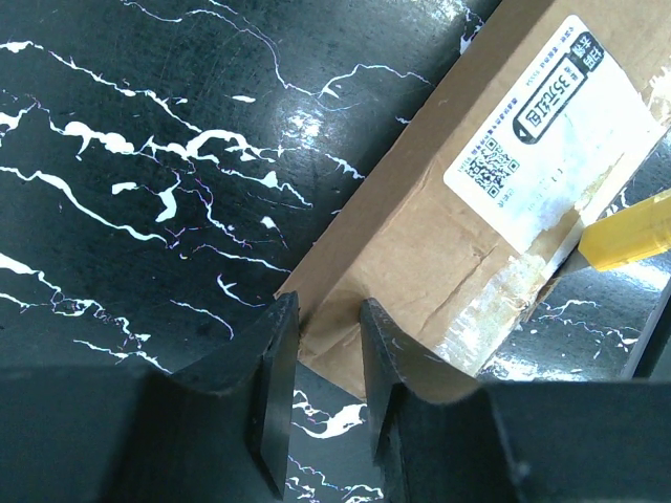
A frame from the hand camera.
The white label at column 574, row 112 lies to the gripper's right.
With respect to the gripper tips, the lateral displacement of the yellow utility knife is 102 mm to the right.
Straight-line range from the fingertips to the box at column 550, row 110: 107 mm.
